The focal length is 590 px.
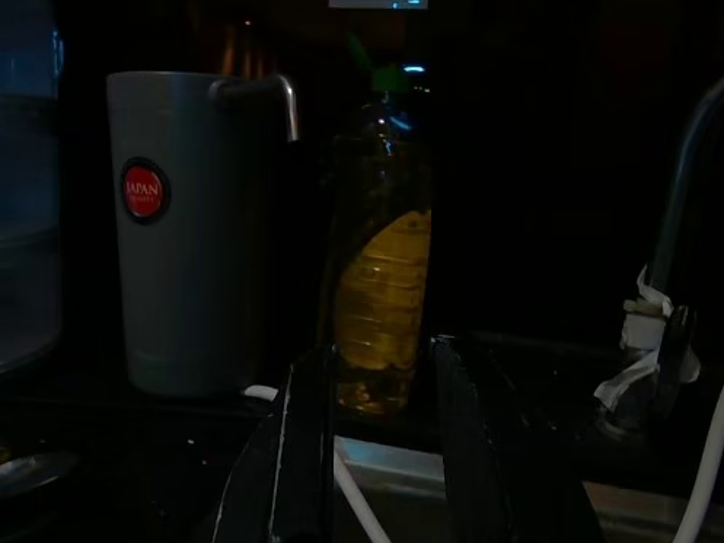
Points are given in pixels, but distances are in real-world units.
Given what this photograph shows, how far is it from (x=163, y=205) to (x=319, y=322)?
151mm

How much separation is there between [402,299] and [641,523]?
0.716 ft

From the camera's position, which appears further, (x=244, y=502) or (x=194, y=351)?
(x=194, y=351)

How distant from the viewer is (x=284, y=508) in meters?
0.068

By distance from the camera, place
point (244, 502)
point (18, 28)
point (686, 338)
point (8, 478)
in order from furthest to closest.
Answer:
point (18, 28), point (686, 338), point (8, 478), point (244, 502)

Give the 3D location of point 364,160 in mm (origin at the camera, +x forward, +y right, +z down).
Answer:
(422, 2, -80)

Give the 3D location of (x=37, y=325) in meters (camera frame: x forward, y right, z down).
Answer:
(0.487, -0.277, 0.046)

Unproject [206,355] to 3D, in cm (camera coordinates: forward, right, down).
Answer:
(42.7, -11.5, 6.2)

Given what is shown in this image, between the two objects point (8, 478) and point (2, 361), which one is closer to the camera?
point (8, 478)

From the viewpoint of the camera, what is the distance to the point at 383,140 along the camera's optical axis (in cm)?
41.6

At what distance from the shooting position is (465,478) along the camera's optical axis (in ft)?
0.269

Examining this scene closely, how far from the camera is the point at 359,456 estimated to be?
16.69 inches

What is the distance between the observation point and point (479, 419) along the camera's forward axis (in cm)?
8.2

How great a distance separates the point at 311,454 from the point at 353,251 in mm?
377

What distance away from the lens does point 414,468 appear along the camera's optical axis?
1.370ft

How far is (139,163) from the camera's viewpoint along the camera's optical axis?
39.4 centimetres

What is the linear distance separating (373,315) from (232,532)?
0.386 metres

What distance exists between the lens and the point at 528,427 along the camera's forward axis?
0.081 metres

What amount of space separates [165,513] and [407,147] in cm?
27.8

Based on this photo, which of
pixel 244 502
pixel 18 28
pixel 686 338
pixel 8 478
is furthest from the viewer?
pixel 18 28

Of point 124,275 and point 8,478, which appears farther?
point 124,275

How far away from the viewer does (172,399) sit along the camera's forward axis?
434 mm

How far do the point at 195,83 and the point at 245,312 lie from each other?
0.542ft
